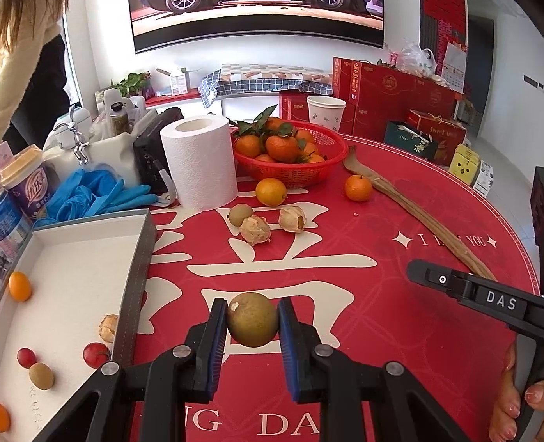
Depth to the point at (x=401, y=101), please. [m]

1.225 metres

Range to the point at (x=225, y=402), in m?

0.131 metres

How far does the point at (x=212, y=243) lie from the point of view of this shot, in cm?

24.6 centimetres

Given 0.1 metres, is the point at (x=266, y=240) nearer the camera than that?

no

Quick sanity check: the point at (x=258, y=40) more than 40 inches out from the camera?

yes

